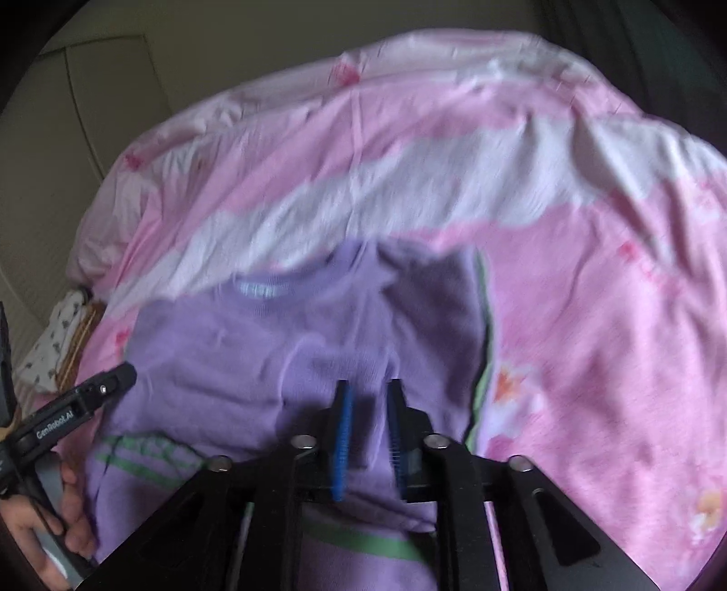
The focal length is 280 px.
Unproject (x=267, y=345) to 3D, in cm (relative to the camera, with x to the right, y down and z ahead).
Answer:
(-6.6, 2.2, 17.4)

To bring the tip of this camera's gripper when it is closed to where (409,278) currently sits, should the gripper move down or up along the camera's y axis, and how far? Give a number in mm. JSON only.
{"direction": "up", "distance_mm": 59}

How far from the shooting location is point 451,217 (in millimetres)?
230

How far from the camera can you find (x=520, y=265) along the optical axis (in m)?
0.181

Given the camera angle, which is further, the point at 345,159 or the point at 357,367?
the point at 345,159

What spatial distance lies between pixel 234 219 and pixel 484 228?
326 millimetres

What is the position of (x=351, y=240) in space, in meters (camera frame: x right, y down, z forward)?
(-0.014, -0.060, 0.231)

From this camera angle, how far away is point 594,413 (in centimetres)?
10.7

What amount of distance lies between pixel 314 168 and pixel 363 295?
0.240 m

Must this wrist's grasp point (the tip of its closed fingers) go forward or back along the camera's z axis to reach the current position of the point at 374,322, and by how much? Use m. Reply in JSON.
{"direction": "forward", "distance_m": 0.054}

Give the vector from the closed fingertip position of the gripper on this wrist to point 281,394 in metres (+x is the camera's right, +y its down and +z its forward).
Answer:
(-0.051, 0.010, 0.020)

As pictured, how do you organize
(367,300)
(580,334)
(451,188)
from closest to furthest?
1. (580,334)
2. (367,300)
3. (451,188)

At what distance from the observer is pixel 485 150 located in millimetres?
237

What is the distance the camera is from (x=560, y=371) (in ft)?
0.421

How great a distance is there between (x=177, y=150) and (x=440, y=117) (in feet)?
1.987

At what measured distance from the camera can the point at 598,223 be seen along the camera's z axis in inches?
6.58

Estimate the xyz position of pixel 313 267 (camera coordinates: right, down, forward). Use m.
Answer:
(-0.048, -0.038, 0.240)

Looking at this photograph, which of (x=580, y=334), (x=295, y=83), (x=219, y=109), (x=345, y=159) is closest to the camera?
(x=580, y=334)

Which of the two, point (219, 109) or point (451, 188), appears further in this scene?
point (219, 109)

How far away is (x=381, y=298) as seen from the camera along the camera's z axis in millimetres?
194

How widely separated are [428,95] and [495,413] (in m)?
0.428

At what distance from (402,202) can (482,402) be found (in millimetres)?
200

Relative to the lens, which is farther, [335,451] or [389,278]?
[389,278]

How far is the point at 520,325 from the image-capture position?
0.155m

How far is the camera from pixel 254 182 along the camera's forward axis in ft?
1.173

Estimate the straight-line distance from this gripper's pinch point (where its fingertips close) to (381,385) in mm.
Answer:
17

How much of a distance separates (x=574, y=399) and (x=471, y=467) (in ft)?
0.331
